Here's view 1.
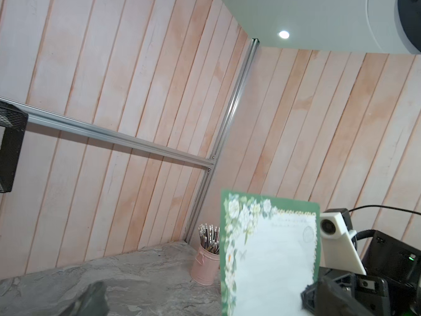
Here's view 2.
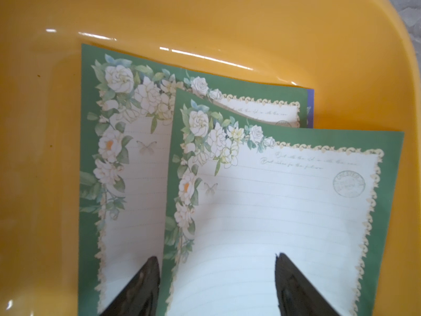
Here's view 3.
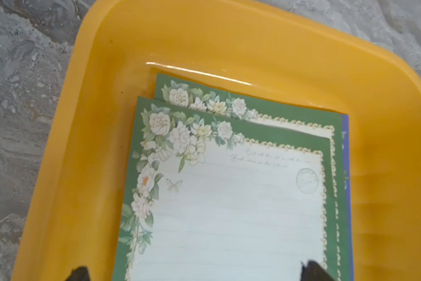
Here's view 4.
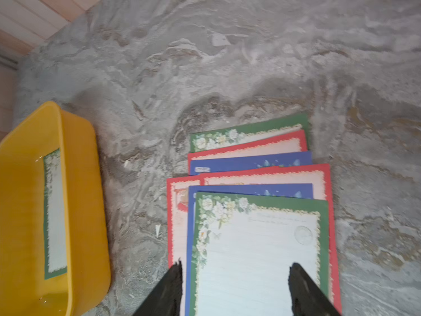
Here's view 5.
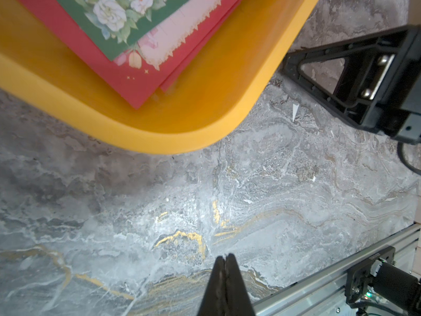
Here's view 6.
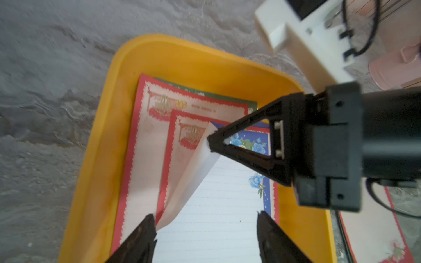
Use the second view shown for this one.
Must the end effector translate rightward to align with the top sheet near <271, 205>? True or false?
true
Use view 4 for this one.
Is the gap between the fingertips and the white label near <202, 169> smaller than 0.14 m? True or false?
false
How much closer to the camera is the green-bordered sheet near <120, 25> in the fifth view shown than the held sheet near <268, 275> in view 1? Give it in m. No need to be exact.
0.09 m
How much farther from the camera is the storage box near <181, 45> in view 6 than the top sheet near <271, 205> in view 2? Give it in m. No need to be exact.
0.03 m
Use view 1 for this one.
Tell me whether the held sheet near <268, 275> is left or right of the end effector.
right
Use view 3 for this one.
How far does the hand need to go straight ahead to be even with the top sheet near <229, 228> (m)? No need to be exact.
0.08 m
